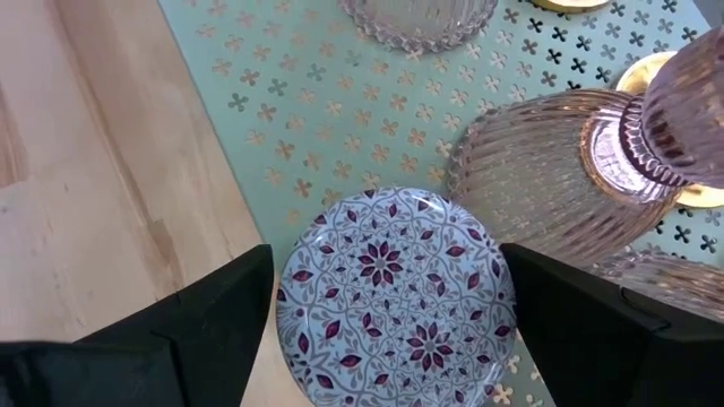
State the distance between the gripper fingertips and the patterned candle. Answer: 2.2 cm
